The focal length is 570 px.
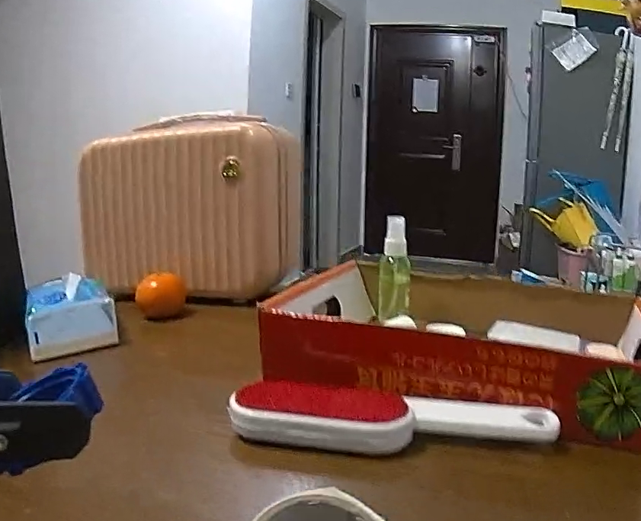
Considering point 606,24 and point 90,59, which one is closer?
point 606,24

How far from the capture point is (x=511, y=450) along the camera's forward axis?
0.366m

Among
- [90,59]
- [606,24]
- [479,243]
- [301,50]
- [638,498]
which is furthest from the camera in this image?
[479,243]

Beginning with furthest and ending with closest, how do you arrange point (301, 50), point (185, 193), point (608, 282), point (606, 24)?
1. point (301, 50)
2. point (606, 24)
3. point (608, 282)
4. point (185, 193)

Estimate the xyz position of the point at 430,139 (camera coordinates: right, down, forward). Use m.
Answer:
(0.935, -1.100, 4.909)

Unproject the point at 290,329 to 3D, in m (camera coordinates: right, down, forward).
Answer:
(-0.024, 0.055, 0.454)

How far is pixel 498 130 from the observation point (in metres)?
4.696

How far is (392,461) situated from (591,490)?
0.135 m

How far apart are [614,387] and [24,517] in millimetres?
407

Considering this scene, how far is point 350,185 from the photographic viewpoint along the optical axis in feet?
16.004

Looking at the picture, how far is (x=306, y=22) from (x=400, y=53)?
4.805 ft

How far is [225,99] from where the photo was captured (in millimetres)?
2996

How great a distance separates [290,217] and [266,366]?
1.166 feet

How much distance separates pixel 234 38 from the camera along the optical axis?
2.925 meters

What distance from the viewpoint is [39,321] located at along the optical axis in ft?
1.831

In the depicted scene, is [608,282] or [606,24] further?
[606,24]

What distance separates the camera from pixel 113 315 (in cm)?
59.9

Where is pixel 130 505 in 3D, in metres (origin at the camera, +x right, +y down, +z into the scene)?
(-0.119, 0.142, 0.309)

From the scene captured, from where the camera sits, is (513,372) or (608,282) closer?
(513,372)

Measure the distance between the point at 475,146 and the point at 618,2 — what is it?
2.121m

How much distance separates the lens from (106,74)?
3.195 metres

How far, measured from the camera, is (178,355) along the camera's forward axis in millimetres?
569

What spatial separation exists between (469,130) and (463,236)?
96.4cm
